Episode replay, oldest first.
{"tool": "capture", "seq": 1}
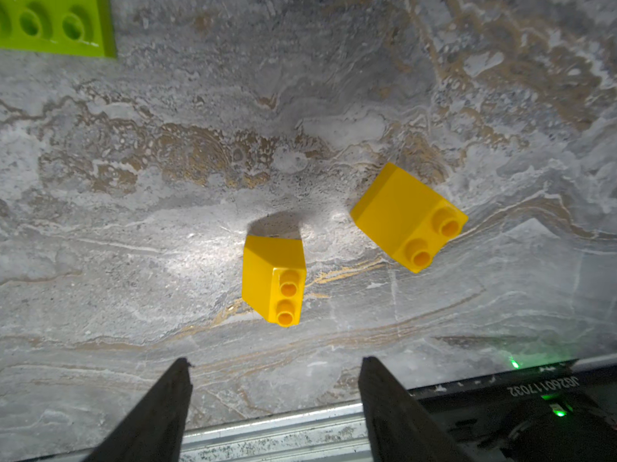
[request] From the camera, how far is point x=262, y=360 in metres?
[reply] 0.182
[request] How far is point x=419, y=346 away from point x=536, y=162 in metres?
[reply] 0.122
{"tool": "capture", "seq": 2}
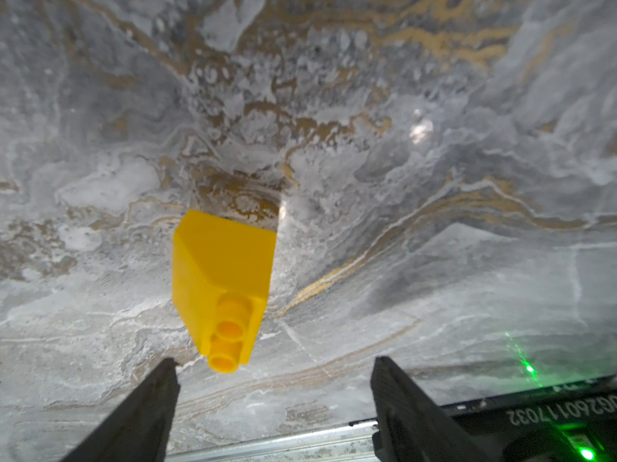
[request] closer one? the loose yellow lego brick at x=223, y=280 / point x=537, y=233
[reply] loose yellow lego brick at x=223, y=280
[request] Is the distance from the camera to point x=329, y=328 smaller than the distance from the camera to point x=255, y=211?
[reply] No
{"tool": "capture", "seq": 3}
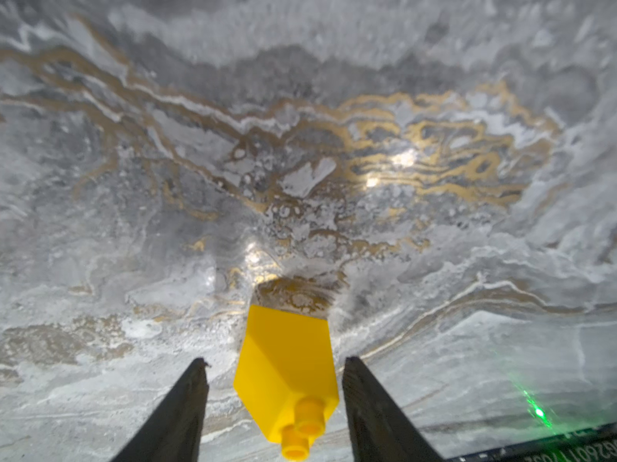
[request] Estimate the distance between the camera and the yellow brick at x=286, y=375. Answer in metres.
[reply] 0.082
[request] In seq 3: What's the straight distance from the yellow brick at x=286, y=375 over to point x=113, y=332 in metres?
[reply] 0.080
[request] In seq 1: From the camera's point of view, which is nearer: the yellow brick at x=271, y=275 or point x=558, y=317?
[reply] yellow brick at x=271, y=275
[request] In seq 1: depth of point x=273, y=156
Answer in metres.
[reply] 0.129
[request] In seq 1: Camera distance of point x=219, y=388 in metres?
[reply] 0.189
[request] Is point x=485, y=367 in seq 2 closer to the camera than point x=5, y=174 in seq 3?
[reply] No
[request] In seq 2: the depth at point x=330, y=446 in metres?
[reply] 0.194
